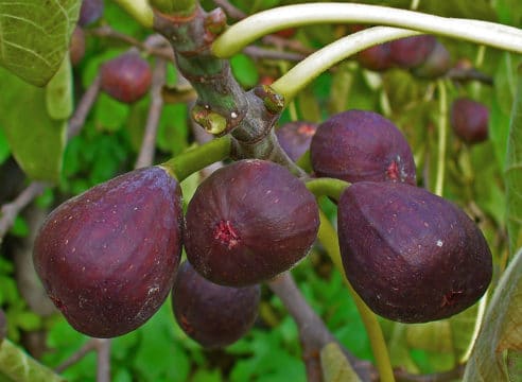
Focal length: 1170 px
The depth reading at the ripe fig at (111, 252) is 35.6 cm.
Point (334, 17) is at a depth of 33.4 cm.
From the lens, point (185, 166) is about 37.9 cm away.
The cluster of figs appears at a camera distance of 35.7 cm.
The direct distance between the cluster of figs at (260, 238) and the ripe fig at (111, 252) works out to 4.5 cm.
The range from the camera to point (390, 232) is 36.7 cm.
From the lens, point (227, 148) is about 37.7 cm away.
